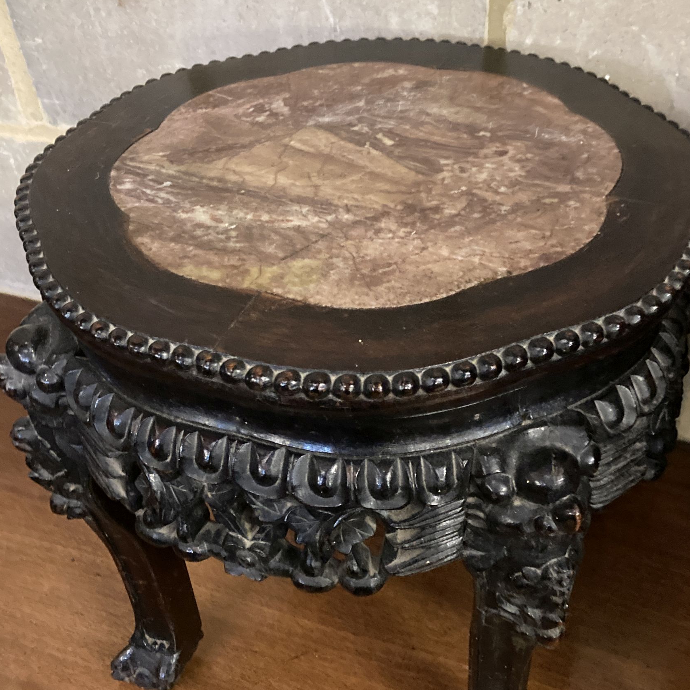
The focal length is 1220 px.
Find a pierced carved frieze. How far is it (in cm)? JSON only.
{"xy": [344, 491], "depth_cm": 65.2}
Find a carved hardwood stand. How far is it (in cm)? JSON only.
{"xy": [354, 413], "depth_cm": 63.1}
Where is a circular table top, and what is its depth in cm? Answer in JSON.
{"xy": [368, 221], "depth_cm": 72.5}
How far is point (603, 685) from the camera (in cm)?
93.9
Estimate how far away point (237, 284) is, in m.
0.682
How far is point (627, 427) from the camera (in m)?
0.683
